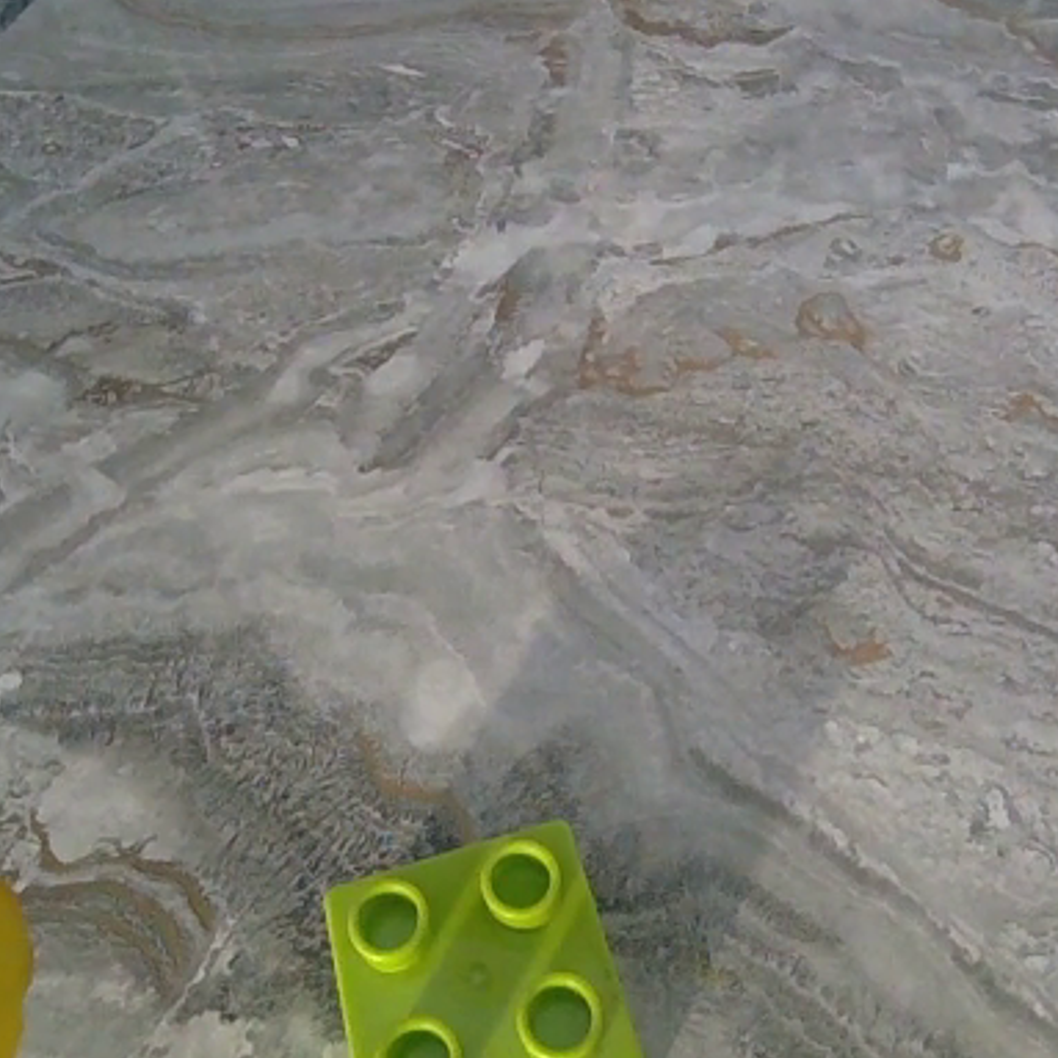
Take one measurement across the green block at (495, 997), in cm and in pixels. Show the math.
Real size: about 3.1 cm
Edges: (348, 1044), (612, 961)
Apparent size = sqrt((612 - 348)^2 + (1044 - 961)^2) = 277 px
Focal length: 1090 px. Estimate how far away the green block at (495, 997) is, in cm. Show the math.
Depth = focal length * real size / apparent size = 1090 * 3.1 / 277 = 12.2 cm
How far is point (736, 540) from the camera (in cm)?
18.6
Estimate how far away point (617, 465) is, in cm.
19.8
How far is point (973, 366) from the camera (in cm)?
20.7
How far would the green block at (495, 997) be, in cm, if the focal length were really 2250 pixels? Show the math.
Depth = focal length * real size / apparent size = 2250 * 3.1 / 277 = 25.2 cm
